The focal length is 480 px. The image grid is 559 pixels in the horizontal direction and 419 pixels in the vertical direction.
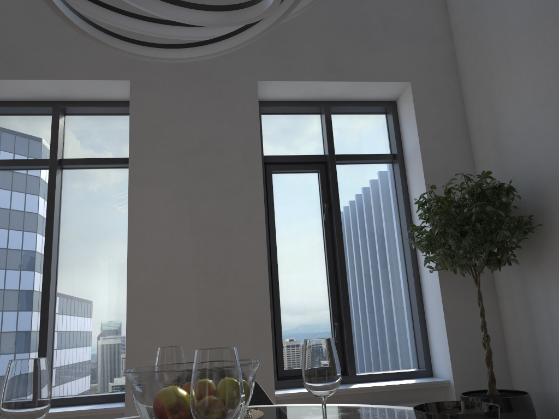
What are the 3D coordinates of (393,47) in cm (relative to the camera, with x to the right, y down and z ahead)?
(98, -139, 416)

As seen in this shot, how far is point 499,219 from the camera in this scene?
10.9 ft

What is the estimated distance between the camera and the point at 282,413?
147 cm

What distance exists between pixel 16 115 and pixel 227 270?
2.30 m

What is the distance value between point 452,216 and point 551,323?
3.04 feet

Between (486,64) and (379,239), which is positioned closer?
(486,64)

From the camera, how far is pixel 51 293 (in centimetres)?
367

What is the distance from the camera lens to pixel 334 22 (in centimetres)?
415

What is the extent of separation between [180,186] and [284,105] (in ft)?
4.15

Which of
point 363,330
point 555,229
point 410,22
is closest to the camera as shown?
point 555,229

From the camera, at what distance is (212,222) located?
3.58 m

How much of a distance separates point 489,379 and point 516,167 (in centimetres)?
147

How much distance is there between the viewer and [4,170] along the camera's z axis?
3.95 metres

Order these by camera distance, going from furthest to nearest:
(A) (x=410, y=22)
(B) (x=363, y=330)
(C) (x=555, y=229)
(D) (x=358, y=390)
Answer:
(A) (x=410, y=22), (B) (x=363, y=330), (D) (x=358, y=390), (C) (x=555, y=229)

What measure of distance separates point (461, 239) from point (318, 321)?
4.58 feet

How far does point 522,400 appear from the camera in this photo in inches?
115

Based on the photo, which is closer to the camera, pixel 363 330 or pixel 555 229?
pixel 555 229

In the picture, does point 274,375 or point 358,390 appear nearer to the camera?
point 358,390

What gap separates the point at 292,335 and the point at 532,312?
1752mm

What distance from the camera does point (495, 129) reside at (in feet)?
12.0

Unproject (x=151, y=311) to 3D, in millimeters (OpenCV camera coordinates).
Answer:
(-891, 709, 3370)

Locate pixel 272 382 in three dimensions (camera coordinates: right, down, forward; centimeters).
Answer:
(-5, 119, 335)

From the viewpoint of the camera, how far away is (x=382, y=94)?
4.28m
